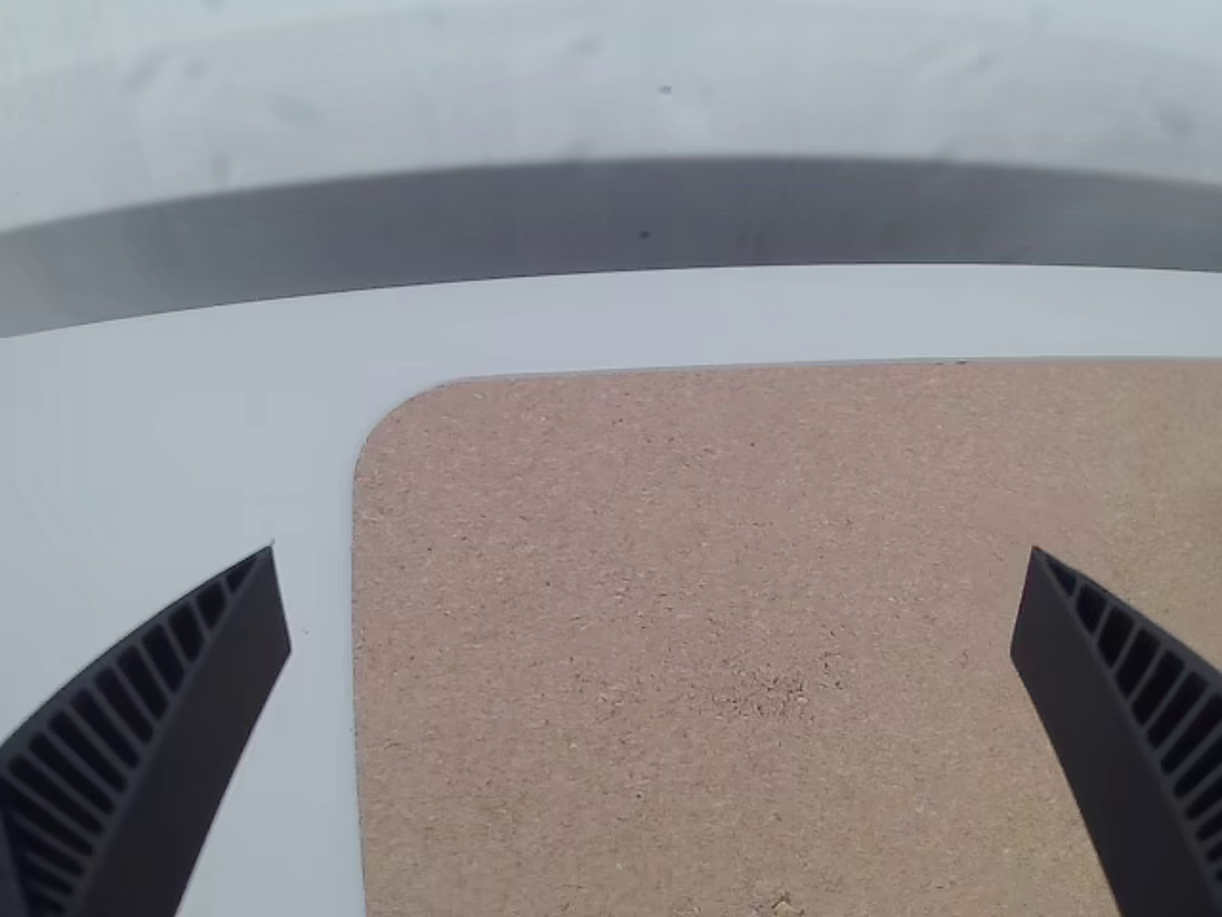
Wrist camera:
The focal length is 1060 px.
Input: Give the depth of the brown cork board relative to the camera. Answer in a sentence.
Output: It's 12.5 in away.
